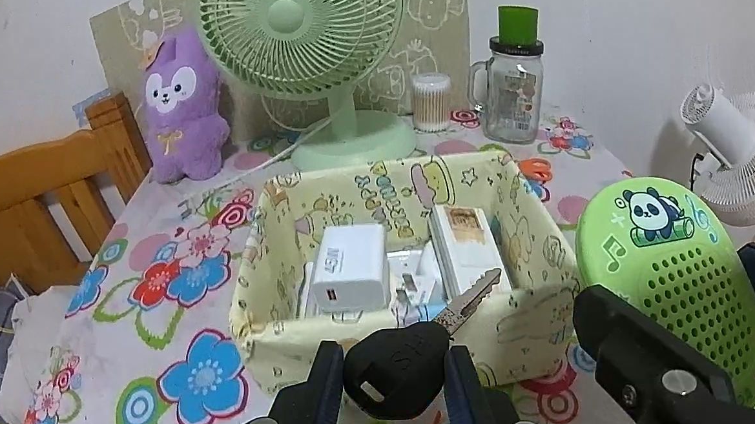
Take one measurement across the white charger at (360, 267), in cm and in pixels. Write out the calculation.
Physical size ≈ 4.8 cm
Endpoints: (313, 270), (387, 266)
Size in the image = √((387 − 313)² + (270 − 266)²) = 74 px
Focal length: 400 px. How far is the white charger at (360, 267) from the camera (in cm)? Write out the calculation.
Depth = focal length × physical size / size in the image = 400 × 4.8 / 74 = 25.9 cm
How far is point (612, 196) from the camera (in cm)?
11.3
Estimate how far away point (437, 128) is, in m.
0.560
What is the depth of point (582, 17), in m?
0.526
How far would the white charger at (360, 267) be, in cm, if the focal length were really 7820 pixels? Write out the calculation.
Depth = focal length × physical size / size in the image = 7820 × 4.8 / 74 = 507.2 cm
